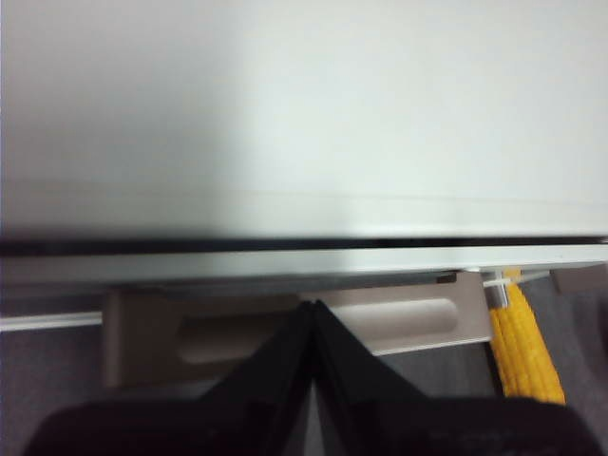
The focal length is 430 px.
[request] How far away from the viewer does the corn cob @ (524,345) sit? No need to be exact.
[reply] I'd estimate 37cm.
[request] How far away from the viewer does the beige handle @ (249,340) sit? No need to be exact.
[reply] I'd estimate 13cm.
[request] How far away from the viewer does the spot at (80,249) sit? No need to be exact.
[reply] I'd estimate 11cm.
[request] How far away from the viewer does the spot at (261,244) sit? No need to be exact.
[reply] I'd estimate 13cm.
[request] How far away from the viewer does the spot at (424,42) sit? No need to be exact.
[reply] I'd estimate 17cm.
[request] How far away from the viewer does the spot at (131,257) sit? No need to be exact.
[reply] I'd estimate 11cm.
